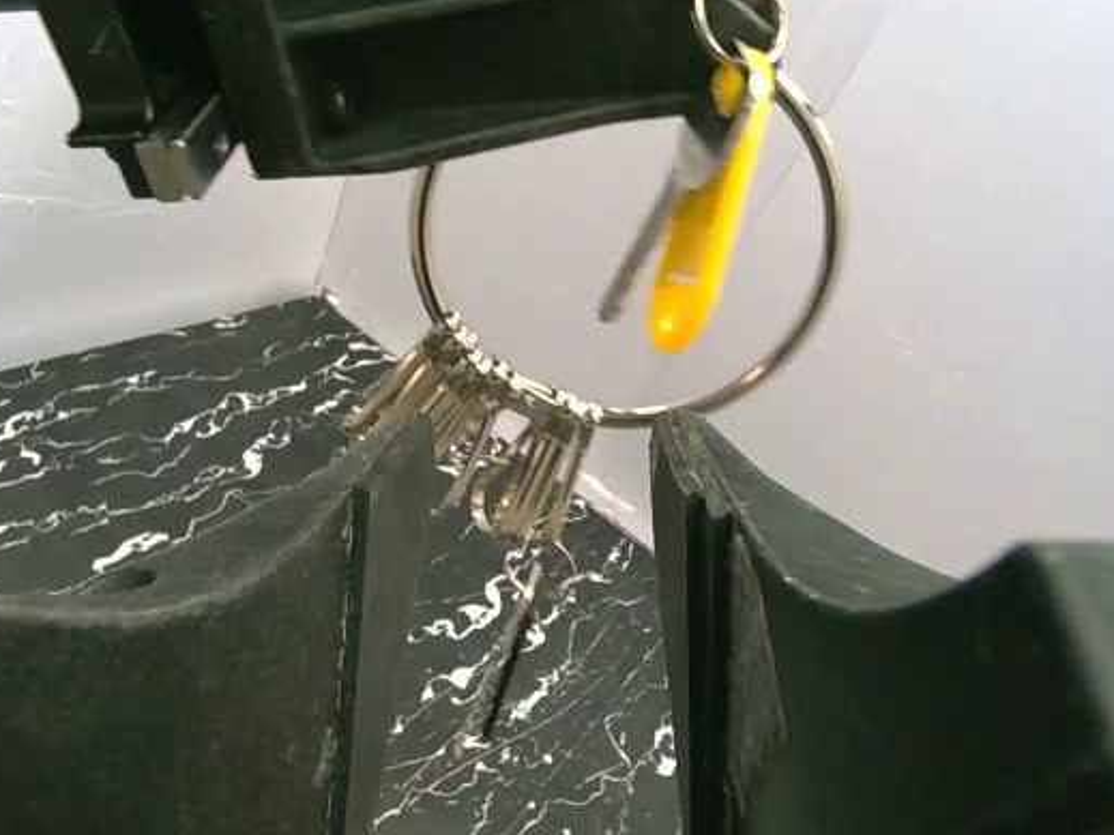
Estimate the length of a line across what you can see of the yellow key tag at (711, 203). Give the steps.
Real span ≈ 5.0 cm
Edges: (669, 351), (755, 52)
Span in pixels = √((755 − 669)² + (351 − 52)²) = 311 px
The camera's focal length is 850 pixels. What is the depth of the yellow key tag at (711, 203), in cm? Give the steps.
Depth = focal length × real span ÷ span in pixels = 850 × 5.0 ÷ 311 = 13.7 cm
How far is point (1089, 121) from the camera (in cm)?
60.4
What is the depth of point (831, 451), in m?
0.731
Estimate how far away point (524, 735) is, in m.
0.566
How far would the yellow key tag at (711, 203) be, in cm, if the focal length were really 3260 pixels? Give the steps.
Depth = focal length × real span ÷ span in pixels = 3260 × 5.0 ÷ 311 = 52.4 cm
